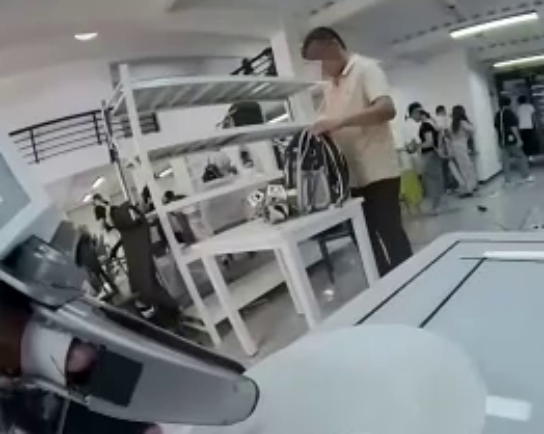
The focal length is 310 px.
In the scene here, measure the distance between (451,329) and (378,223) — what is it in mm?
1563

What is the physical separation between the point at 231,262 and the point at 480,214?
2919mm

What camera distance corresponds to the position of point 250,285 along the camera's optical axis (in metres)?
2.89

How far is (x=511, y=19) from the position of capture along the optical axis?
2941 mm

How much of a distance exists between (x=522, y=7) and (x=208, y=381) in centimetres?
551.1

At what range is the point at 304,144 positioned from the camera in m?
1.54

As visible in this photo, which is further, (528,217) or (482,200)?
(482,200)

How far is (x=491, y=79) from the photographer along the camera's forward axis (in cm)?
501.1

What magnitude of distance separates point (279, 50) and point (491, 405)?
13.570 feet

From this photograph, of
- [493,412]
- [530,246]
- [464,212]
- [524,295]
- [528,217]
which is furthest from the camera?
[464,212]

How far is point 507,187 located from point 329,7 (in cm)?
375.1

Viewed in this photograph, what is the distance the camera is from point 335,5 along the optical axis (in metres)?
3.54

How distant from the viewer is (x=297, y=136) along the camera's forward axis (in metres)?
1.60

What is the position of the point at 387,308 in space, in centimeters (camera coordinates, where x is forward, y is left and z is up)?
(33.1, -12.5, -10.3)

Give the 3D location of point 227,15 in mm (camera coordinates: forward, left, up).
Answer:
(3364, 602, 2079)

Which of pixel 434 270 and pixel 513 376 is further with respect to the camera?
pixel 434 270

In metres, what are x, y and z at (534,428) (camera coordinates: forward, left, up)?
(0.107, -0.138, -0.121)

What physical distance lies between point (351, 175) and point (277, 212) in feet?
1.75

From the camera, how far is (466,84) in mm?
4611

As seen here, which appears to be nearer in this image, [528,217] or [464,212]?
[528,217]

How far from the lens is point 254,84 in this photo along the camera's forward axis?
294.7 centimetres

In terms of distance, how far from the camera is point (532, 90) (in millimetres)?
4462

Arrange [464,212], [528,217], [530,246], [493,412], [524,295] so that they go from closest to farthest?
[493,412] → [524,295] → [530,246] → [528,217] → [464,212]
